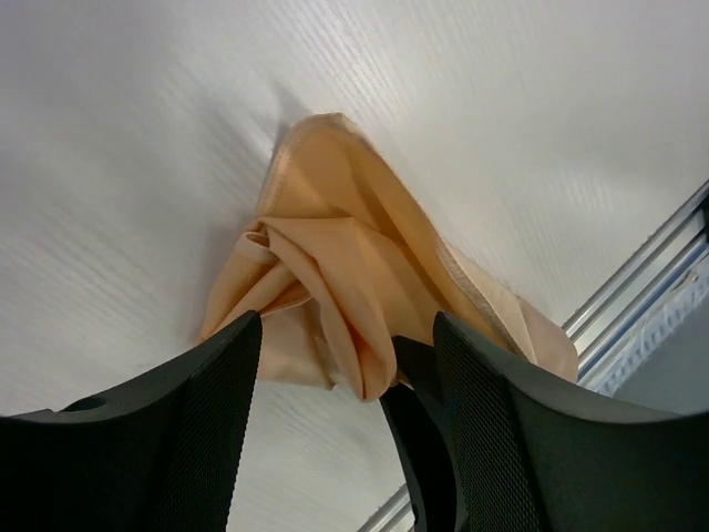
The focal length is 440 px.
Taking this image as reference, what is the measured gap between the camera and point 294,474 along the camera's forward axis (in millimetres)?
274

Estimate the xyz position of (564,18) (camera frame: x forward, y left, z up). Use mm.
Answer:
(229, -111, 133)

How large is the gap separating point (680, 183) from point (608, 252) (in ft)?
0.27

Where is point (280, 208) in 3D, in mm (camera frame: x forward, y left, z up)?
(197, 34, 27)

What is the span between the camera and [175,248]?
0.617 ft

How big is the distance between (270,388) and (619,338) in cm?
31.8

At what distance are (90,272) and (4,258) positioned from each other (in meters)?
0.03

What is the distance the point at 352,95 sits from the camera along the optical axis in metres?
0.20

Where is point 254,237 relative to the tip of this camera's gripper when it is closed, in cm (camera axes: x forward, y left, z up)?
(4.1, 4.1, 3.2)

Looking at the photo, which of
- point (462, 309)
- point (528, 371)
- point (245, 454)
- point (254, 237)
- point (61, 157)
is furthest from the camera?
point (245, 454)

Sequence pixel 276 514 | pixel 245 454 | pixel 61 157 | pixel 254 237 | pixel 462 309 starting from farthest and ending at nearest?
pixel 276 514, pixel 245 454, pixel 462 309, pixel 254 237, pixel 61 157

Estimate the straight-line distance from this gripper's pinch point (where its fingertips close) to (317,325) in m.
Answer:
0.08

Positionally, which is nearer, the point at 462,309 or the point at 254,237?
the point at 254,237

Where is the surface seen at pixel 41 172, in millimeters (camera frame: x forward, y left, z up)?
(156, 114, 35)

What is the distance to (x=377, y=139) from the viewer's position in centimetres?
20.9

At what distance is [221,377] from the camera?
0.342 ft

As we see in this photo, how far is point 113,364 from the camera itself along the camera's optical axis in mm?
195

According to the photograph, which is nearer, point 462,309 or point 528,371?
point 528,371

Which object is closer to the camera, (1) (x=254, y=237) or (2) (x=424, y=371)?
(1) (x=254, y=237)

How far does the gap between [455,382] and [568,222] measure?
0.709 feet

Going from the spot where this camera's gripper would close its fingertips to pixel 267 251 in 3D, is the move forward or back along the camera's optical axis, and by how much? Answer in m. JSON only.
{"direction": "forward", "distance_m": 0.039}

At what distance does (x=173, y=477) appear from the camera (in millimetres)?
78

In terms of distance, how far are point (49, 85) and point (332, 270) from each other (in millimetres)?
120

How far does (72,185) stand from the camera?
0.532ft

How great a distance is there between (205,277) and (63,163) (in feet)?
0.23

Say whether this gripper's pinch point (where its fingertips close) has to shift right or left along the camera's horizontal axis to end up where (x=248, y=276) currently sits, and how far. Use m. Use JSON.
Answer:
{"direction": "left", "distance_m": 0.044}

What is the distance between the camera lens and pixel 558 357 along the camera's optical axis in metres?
0.28
